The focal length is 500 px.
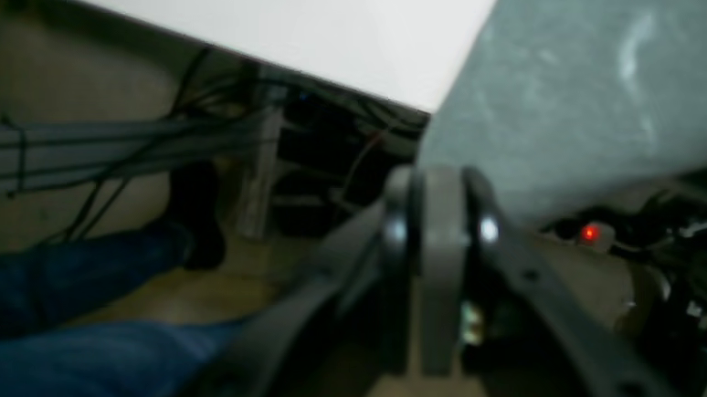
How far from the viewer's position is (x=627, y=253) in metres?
0.779

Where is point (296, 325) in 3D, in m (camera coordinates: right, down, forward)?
(-0.008, 0.019, 0.075)

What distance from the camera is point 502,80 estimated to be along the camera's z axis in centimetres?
17.1

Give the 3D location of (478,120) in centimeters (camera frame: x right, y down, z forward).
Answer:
(4.4, -2.7, 17.0)

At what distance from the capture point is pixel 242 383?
0.064 m

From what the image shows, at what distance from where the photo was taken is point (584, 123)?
0.162 meters

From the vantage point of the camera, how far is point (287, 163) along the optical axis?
103.2cm

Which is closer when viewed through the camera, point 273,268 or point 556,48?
point 556,48

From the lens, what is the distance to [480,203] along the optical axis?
0.102m

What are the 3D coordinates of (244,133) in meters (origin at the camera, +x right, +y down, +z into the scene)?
(-0.195, -0.118, 0.967)

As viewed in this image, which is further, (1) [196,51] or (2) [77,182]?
(1) [196,51]

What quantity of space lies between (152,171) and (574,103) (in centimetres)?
68.8

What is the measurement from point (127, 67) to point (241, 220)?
1.378ft

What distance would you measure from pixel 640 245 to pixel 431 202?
31.88 inches

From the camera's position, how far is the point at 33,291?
2.534 ft

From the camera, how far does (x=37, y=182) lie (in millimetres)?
579

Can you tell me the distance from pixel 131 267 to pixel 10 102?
2.133 ft

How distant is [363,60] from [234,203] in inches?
37.81

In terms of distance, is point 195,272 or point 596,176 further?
point 195,272

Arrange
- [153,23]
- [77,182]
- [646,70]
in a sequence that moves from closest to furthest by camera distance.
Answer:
[646,70], [153,23], [77,182]

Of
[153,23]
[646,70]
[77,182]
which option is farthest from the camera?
[77,182]

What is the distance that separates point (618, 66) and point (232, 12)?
0.480 ft

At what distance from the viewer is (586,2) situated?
6.27 inches
